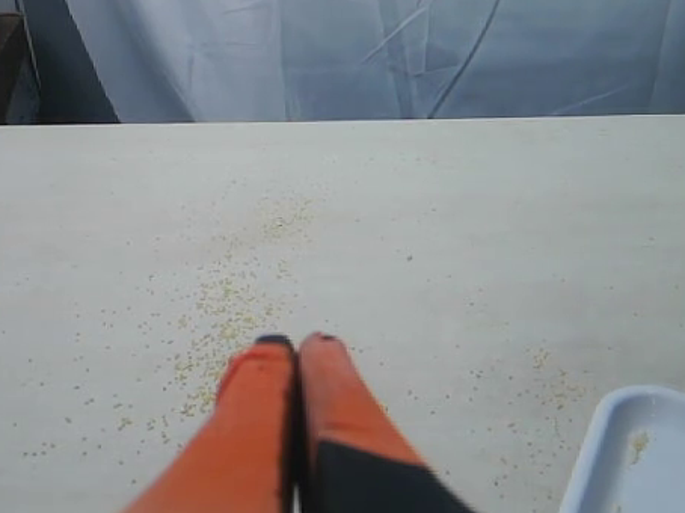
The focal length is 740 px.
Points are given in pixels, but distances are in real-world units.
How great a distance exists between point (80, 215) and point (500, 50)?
491 millimetres

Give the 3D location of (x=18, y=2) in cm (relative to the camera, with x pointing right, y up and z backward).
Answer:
(-42.4, 33.2, -92.9)

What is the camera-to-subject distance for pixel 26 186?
60.9 centimetres

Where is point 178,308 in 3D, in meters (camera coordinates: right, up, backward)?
(-0.103, -0.033, -0.467)

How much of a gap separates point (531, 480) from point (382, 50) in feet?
1.856

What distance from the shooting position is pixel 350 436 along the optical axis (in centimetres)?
8.8

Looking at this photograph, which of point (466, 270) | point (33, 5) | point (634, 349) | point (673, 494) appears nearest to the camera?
point (673, 494)

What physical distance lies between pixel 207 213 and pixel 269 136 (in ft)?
0.490

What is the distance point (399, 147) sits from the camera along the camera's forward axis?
0.665 metres

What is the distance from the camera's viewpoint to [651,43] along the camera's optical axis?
0.810 m

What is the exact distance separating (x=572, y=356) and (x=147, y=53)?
614mm

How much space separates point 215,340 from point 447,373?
0.135m

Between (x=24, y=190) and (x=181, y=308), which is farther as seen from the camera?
(x=24, y=190)

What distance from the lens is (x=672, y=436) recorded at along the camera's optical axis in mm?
381

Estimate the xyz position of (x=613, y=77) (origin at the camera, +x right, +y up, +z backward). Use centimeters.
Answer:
(29.8, 19.8, -83.3)

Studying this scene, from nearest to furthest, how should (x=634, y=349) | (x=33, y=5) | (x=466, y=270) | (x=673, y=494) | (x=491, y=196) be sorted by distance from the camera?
1. (x=673, y=494)
2. (x=634, y=349)
3. (x=466, y=270)
4. (x=491, y=196)
5. (x=33, y=5)

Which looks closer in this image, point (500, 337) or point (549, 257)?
point (500, 337)

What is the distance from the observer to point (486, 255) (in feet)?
1.699

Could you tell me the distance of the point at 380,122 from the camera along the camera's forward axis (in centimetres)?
71.7

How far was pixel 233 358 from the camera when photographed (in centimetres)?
43.4

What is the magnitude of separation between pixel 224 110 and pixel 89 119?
253 mm

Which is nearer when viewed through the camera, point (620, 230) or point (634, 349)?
point (634, 349)

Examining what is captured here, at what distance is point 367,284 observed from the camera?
490mm
